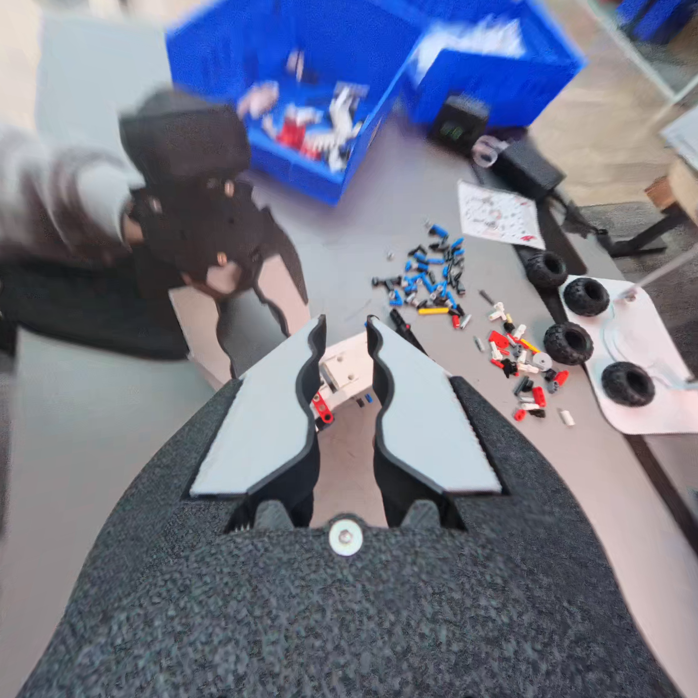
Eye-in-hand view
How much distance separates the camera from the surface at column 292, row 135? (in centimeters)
39.1 centimeters
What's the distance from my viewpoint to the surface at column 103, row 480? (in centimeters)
23.3 centimeters
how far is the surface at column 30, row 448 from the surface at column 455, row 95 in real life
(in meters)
0.651 meters
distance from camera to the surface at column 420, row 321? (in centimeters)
35.2 centimeters
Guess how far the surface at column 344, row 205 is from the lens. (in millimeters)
395 millimeters
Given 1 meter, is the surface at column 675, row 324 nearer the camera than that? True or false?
false
